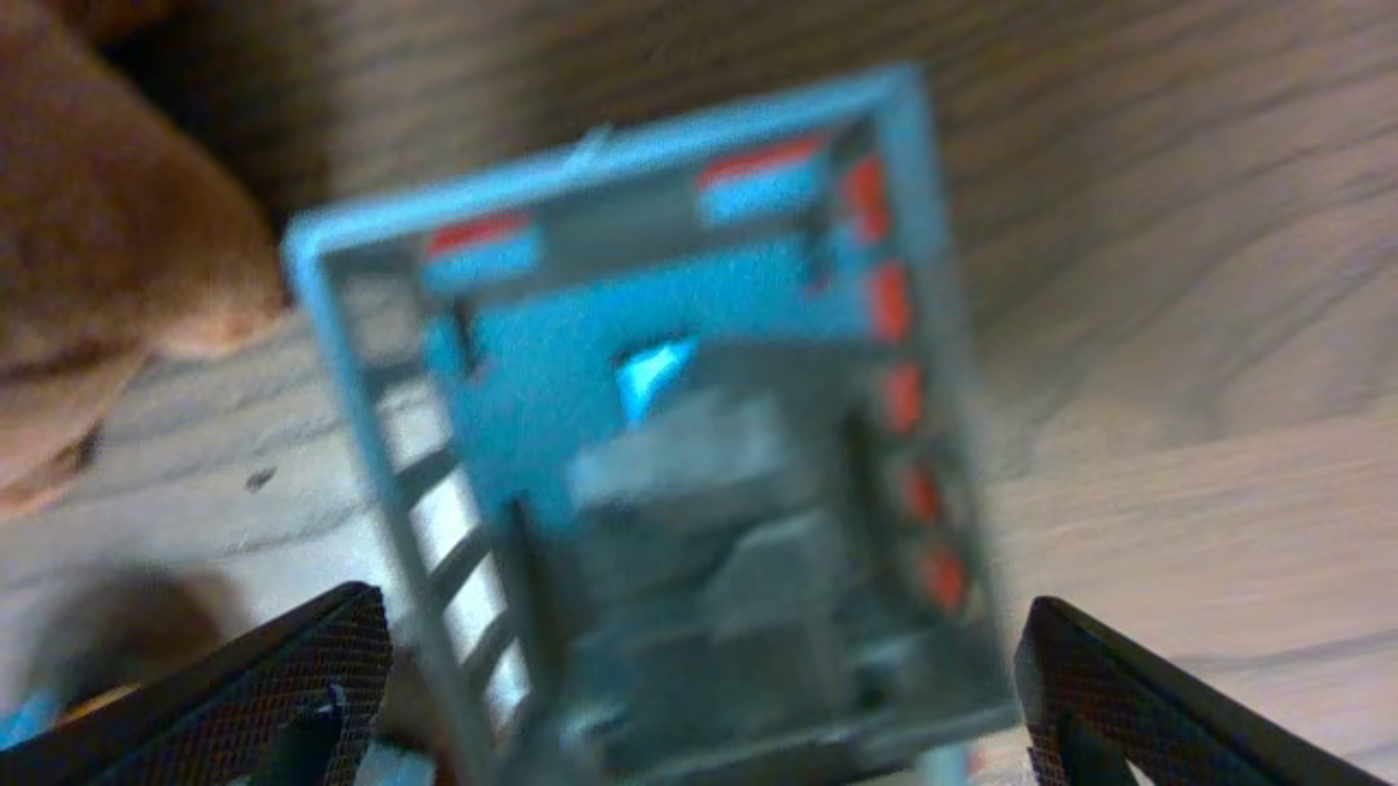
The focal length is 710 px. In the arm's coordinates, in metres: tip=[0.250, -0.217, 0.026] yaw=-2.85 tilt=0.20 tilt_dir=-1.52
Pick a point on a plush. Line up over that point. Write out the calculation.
Plush: pixel (138, 249)
Going straight down, the gripper lands at: (683, 532)
Error right in the picture ≈ -0.068 m
Error up in the picture ≈ 0.052 m
Picture right, in the arm's axes = (cos(yaw), sin(yaw)) = (cos(-2.85), sin(-2.85)) = (-0.958, -0.287)
Picture up, in the arm's axes = (-sin(yaw), cos(yaw)) = (0.287, -0.958)
Move = error right × picture right + error up × picture up = -0.068 × (-0.958, -0.287) + 0.052 × (0.287, -0.958) = (0.080, -0.030) m
Target = tip + move = (0.250, -0.217) + (0.080, -0.030) = (0.330, -0.247) m
Length of the move = √(0.080² + (-0.030)²) = 0.085 m
Lined up already (within 0.02 m)? 0.085 ≥ 0.02, so no
